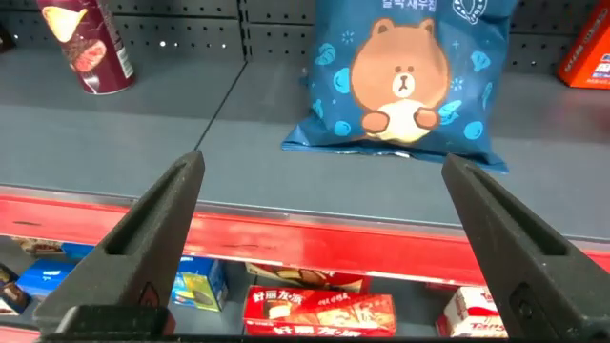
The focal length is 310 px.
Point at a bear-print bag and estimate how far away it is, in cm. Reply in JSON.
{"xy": [410, 53], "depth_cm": 25.5}
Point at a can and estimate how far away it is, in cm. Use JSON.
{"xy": [79, 19], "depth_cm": 34.0}
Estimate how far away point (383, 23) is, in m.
0.25
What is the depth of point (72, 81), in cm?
41.5
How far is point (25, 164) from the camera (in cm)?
29.9
